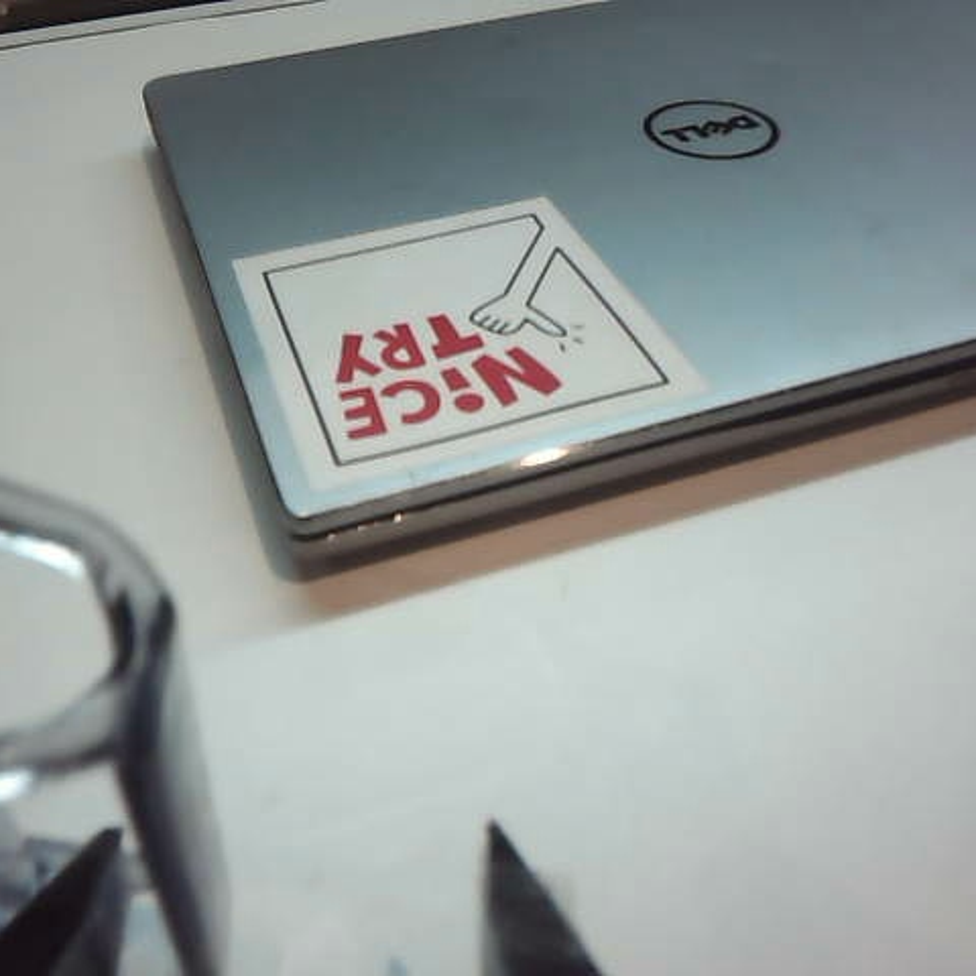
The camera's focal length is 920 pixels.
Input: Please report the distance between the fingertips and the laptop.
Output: My estimate: 187 millimetres.
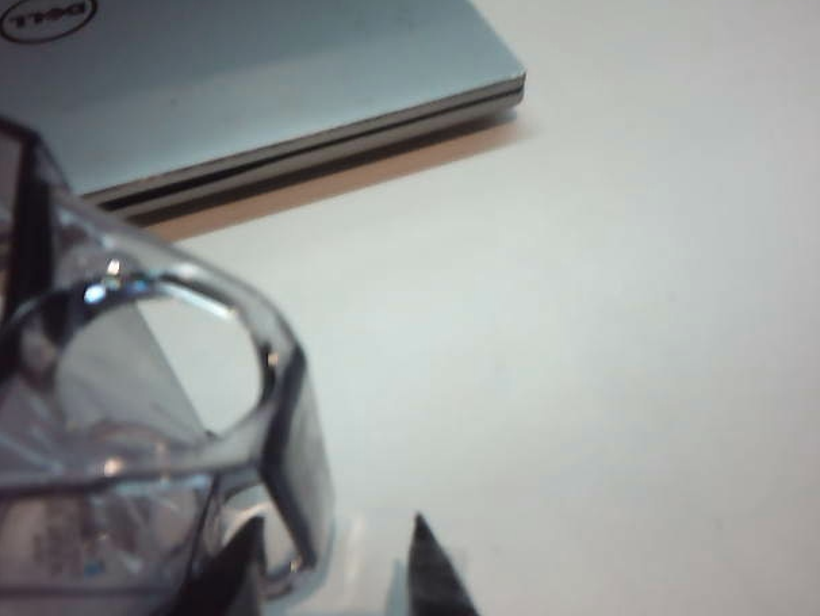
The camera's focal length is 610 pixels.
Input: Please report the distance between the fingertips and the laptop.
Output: My estimate: 182 millimetres.
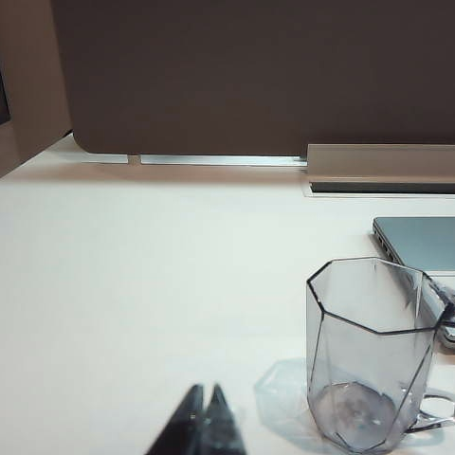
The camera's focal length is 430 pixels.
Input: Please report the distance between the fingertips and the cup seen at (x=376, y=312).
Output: My estimate: 222 millimetres.
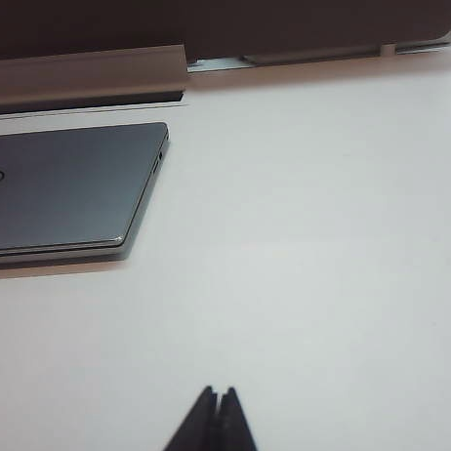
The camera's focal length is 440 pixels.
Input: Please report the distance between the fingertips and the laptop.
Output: My estimate: 343 millimetres.
